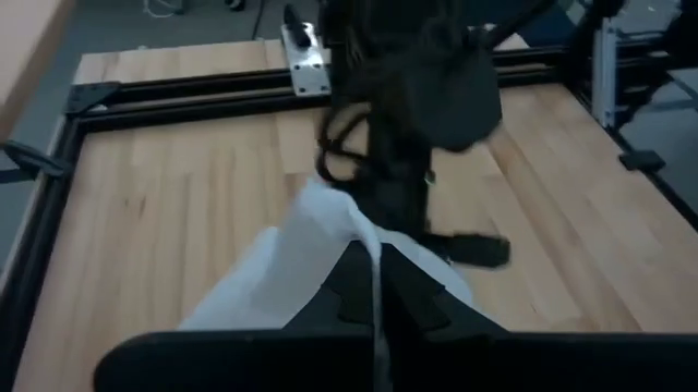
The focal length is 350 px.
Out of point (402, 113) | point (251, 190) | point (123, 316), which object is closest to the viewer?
point (402, 113)

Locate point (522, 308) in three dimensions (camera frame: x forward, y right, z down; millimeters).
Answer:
(356, 174, 111)

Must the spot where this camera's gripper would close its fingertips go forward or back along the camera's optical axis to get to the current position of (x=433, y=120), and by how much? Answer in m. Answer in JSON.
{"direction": "forward", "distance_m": 0.097}

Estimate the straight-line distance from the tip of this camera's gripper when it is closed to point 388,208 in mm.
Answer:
135

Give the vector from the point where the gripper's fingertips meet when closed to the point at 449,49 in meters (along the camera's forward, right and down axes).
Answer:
(0.102, 0.049, -0.109)

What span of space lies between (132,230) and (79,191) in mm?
95

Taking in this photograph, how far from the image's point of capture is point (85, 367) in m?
0.30

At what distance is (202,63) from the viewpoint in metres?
0.56

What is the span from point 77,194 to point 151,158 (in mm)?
89

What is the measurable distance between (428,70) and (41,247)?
41.8 cm

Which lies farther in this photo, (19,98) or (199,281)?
(19,98)

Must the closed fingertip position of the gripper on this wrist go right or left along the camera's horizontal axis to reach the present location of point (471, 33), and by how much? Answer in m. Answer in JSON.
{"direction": "right", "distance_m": 0.062}

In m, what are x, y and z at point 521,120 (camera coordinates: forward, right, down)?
(0.523, 0.253, -0.118)

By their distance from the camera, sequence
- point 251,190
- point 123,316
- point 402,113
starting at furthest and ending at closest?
point 251,190
point 123,316
point 402,113

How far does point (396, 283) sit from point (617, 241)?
0.45 m

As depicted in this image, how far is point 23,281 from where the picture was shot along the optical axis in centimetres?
33.9

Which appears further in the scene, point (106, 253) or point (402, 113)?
point (106, 253)

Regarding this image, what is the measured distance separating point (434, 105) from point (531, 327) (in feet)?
0.86

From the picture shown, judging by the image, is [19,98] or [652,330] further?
[19,98]

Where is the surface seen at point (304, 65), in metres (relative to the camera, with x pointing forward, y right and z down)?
(0.535, -0.071, -0.203)

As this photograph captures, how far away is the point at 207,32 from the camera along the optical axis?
211.6 cm

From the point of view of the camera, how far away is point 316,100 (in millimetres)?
509

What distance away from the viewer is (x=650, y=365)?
36mm

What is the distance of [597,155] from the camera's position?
489 millimetres

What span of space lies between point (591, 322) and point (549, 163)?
21.4cm

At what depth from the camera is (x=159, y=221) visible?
1.294ft

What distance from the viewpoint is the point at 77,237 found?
0.38m
